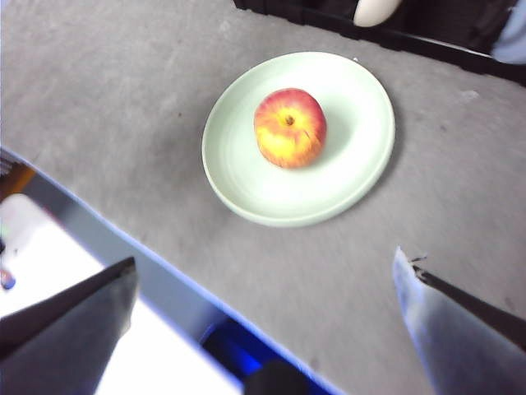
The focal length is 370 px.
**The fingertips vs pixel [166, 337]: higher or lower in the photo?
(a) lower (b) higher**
(b)

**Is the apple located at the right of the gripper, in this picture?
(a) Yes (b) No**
(a)

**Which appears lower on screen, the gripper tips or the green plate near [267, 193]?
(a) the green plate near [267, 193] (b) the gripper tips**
(b)

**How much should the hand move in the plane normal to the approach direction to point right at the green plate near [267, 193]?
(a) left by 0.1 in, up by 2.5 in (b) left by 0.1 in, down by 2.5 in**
(b)

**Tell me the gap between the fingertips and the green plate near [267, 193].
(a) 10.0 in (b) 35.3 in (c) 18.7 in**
(a)

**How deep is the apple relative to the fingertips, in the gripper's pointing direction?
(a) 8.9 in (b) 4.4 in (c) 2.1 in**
(a)

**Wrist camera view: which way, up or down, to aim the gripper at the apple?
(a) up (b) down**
(a)

